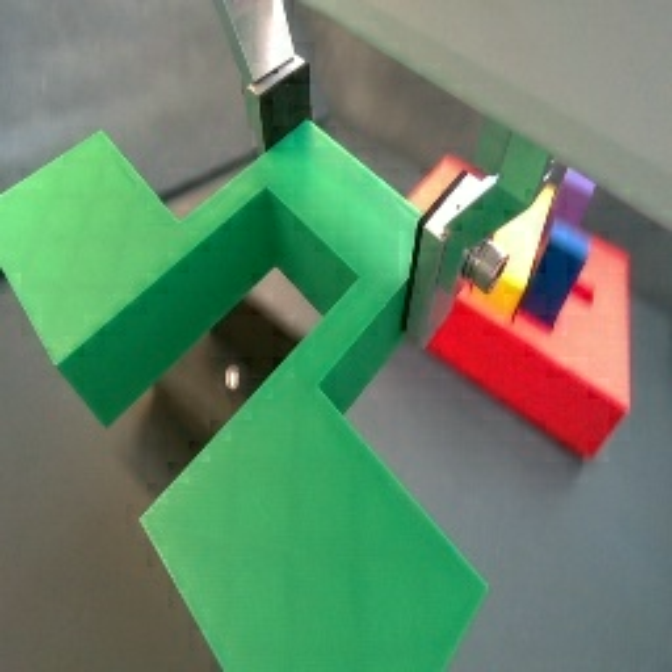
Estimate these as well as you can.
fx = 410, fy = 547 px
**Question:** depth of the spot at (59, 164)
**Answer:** 0.148 m

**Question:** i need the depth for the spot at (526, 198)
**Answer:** 0.098 m

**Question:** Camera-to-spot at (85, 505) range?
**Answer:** 0.239 m

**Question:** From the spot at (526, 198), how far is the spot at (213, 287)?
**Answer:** 0.105 m

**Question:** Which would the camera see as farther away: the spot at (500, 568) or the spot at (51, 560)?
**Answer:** the spot at (500, 568)

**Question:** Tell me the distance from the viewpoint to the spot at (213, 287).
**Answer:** 0.151 m

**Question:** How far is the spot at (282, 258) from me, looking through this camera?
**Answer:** 0.163 m

